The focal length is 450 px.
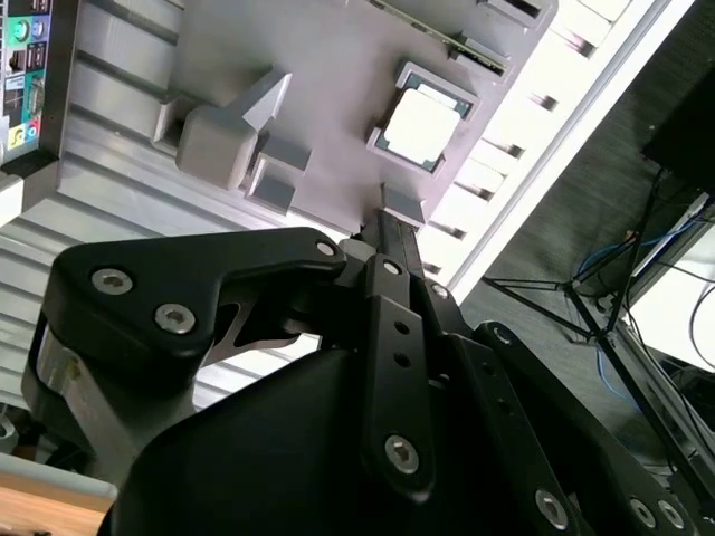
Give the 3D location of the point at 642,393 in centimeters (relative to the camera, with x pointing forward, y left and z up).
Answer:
(90.9, -59.6, -26.5)

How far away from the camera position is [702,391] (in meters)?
1.566

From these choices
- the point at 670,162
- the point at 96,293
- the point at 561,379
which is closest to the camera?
the point at 96,293

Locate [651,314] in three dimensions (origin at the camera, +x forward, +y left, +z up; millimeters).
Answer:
(1292, -872, -143)

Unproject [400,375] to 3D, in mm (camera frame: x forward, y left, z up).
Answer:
(79, -8, -20)

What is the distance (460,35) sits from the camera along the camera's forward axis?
0.943 feet

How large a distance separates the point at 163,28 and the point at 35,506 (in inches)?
35.63

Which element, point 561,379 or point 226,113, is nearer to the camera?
point 226,113

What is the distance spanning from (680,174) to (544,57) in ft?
3.150

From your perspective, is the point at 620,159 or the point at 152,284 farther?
the point at 620,159

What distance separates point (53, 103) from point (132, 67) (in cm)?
6.0

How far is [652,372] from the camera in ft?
3.541

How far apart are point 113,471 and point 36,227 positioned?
398 millimetres

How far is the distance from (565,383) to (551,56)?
1591mm

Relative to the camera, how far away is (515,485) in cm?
6.6

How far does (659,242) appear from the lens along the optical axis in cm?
104.9

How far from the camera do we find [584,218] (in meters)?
1.284

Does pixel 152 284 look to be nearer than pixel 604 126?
Yes

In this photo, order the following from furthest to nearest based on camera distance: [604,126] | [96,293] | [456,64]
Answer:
[604,126] > [456,64] > [96,293]

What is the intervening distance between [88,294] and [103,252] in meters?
0.012

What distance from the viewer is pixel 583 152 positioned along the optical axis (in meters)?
1.173

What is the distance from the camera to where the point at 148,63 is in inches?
12.11

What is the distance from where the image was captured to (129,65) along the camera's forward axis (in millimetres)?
308
